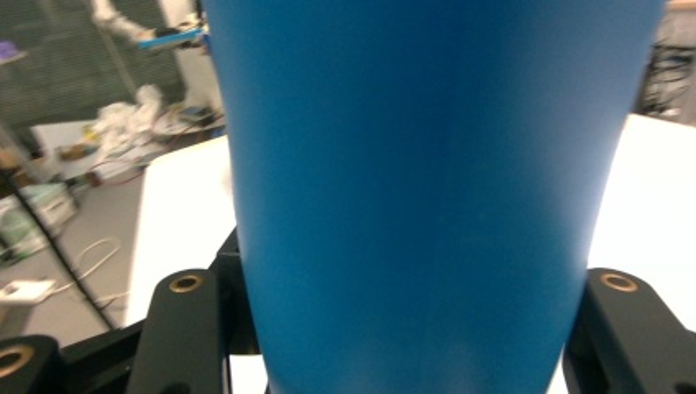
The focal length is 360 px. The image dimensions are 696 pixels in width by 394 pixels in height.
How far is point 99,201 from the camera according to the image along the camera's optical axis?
2.223m

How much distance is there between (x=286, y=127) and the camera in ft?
0.145

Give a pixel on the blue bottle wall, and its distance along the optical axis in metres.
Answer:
(425, 179), 0.042 metres

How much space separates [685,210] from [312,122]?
37.9cm

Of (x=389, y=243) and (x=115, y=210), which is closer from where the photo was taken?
(x=389, y=243)

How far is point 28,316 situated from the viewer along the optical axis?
139.9 centimetres

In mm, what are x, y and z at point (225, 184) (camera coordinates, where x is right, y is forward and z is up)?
(-146, 428, 14)

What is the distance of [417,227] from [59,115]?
3.042 m

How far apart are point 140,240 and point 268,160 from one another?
36.6cm

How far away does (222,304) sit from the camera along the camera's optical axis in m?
0.073

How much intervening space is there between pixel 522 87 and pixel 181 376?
0.059m

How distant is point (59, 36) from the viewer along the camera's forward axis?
2186 mm

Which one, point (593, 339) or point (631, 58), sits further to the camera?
point (593, 339)

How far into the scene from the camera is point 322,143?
0.141 ft

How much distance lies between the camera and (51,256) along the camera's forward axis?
1.762m

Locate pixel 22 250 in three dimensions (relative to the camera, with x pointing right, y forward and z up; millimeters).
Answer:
(-1710, 1863, -284)

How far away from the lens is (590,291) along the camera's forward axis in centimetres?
7.0

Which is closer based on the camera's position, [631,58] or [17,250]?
[631,58]
